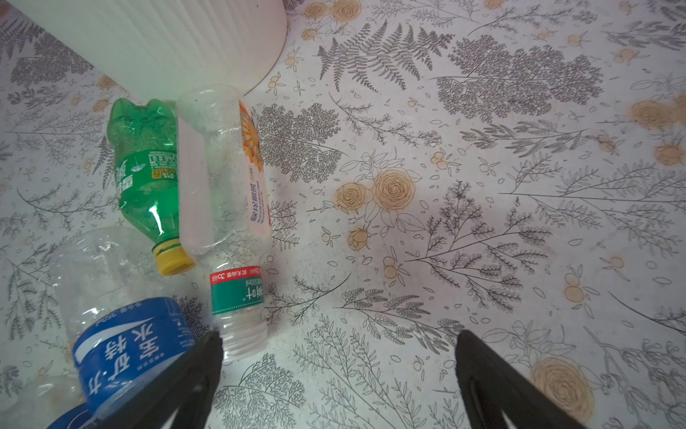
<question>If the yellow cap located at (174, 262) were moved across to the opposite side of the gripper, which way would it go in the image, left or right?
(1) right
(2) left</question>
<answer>1</answer>
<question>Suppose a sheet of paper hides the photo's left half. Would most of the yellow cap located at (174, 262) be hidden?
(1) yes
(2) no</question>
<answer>1</answer>
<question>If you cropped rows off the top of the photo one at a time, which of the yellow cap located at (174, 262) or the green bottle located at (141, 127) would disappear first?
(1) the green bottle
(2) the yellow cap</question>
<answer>1</answer>
